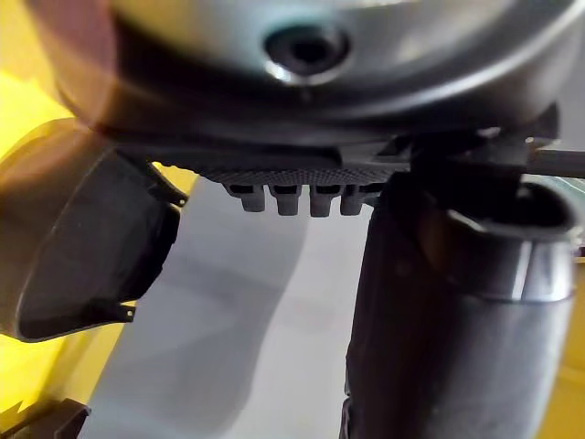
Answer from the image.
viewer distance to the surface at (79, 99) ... 51 millimeters
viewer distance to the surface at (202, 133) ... 53 millimeters
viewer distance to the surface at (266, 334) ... 530 millimeters
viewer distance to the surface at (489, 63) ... 43 millimeters
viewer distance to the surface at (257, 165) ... 69 millimeters
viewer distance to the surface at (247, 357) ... 515 millimeters
